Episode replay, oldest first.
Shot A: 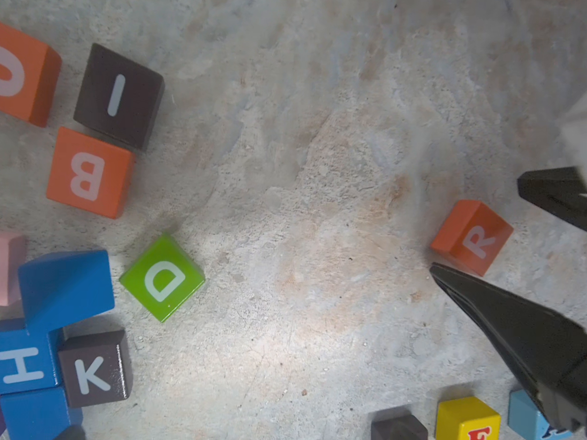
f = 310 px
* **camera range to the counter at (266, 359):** 17.3 centimeters.
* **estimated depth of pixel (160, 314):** 13.7 centimeters.
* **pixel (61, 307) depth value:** 12.0 centimeters.
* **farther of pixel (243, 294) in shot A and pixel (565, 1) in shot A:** Pixel (565, 1) in shot A.
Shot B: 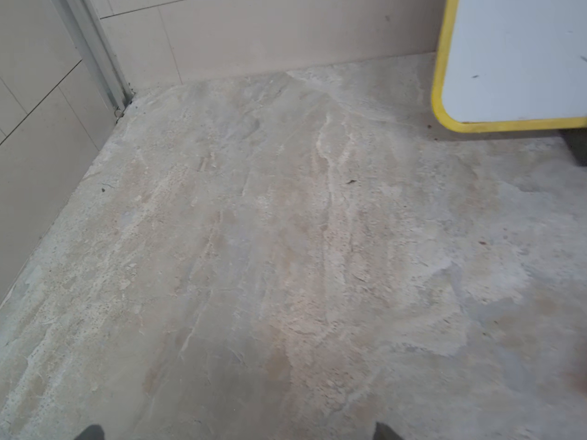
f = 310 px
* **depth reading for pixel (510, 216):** 21.7 centimeters.
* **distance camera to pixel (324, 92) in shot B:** 33.6 centimeters.
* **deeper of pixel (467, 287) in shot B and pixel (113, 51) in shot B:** Pixel (113, 51) in shot B.
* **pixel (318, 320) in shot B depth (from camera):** 17.9 centimeters.
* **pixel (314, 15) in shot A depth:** 16.1 centimeters.
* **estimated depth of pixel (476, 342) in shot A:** 21.9 centimeters.
